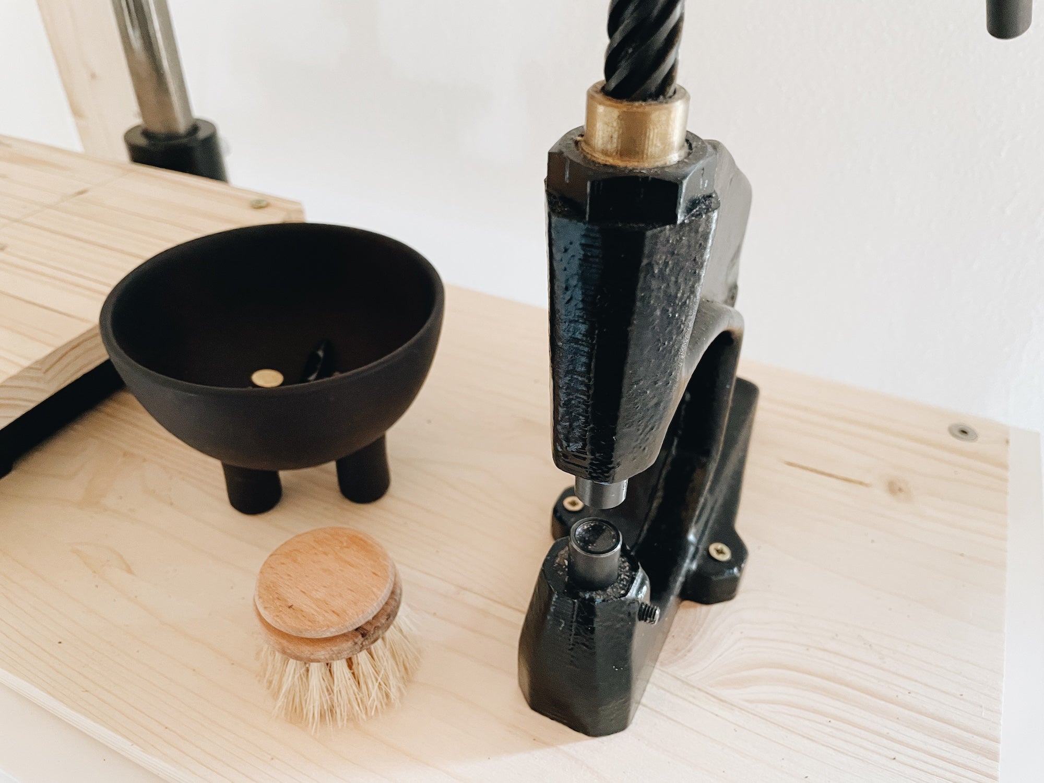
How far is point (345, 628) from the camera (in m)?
0.36
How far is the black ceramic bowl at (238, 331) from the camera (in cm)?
45.5
